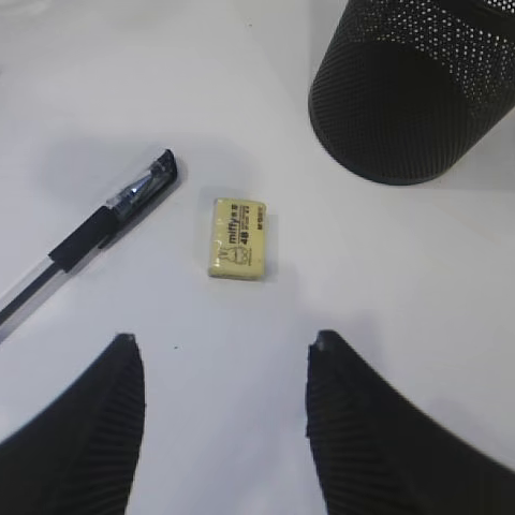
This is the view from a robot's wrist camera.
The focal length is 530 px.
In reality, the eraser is 2.2 centimeters wide.
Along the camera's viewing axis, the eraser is 21.4 centimeters out.
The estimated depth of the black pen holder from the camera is 18.8 centimeters.
